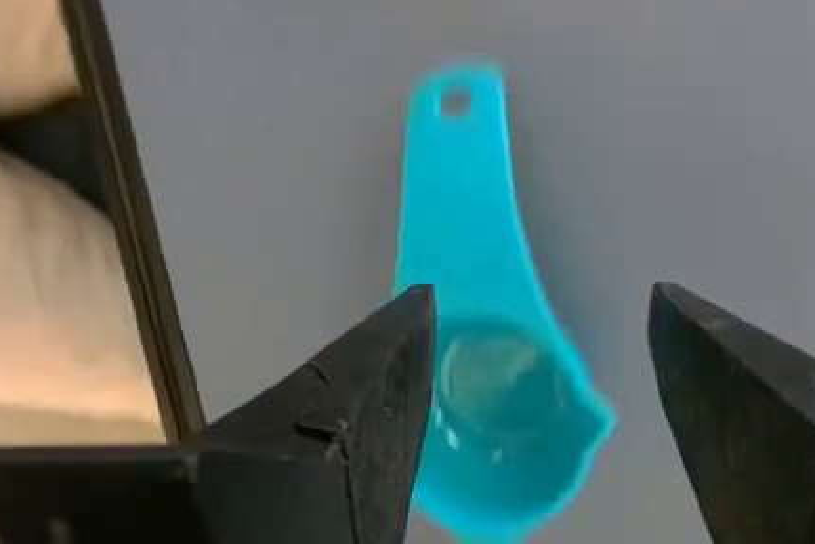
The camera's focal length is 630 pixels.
1. Move the end effector until it points at the teal cup at (489, 397) — how far in each direction, sideways and vertical (centimetres)? Number only. Use signs: + is right and up.
[-1.2, -6.1]
2. How far must the end effector move forward until its tips are level with the teal cup at (489, 397) (centimetres)? Number only.
6.1
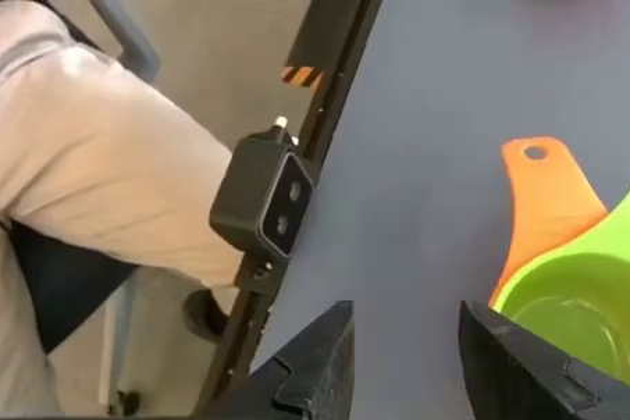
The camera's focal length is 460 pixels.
3. Move the end effector until it points at the orange cup at (541, 209) — how far in each direction, sideways and vertical (centimetres)? Number only. Count right and up as positive.
[5.9, 0.6]
4. How far must the end effector move forward until its tips are level with the green cup at (612, 327) (centimetres)? Number only.
6.8
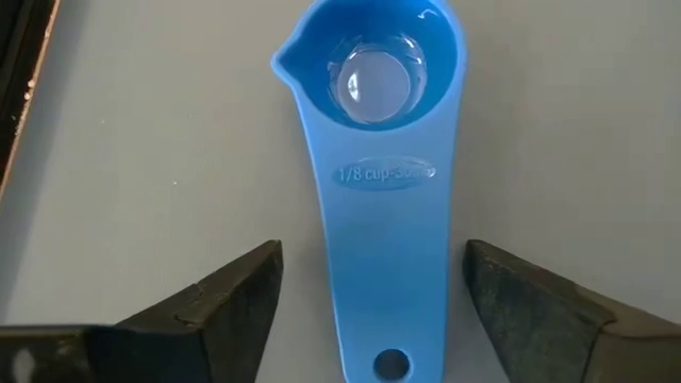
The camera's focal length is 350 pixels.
5. Move the end effector until it points at the blue cup at (372, 160) — how far in each direction, sideways and vertical (centimetres)? Number only. Count right and up as positive.
[-0.3, 3.4]
